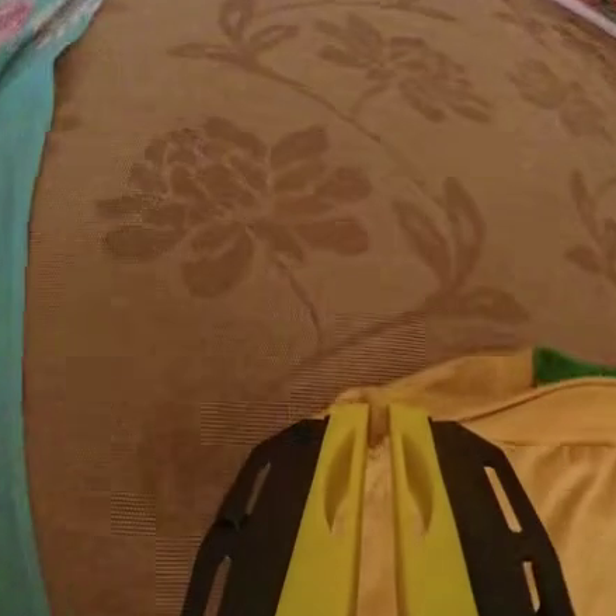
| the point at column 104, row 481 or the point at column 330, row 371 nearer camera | The point at column 104, row 481. |
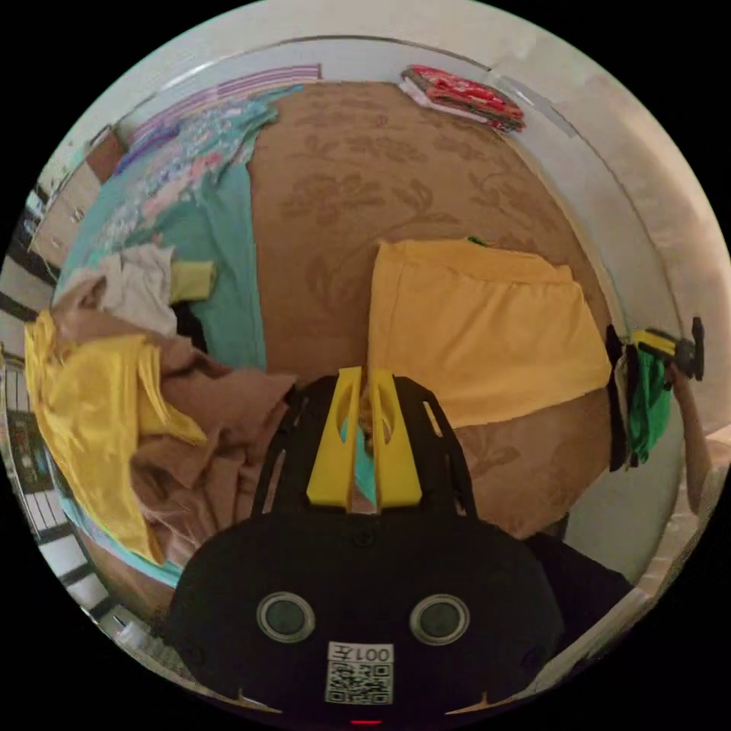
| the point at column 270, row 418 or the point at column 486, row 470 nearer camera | The point at column 270, row 418. |
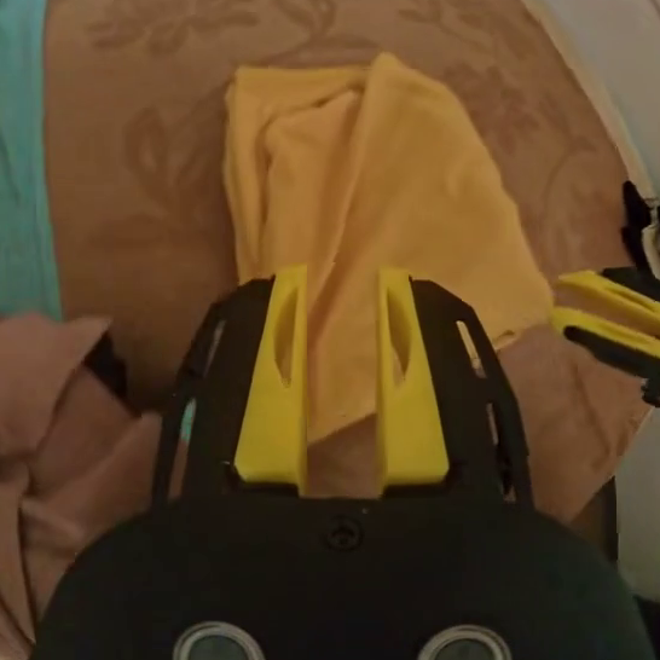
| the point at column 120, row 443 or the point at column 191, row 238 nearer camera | The point at column 120, row 443. |
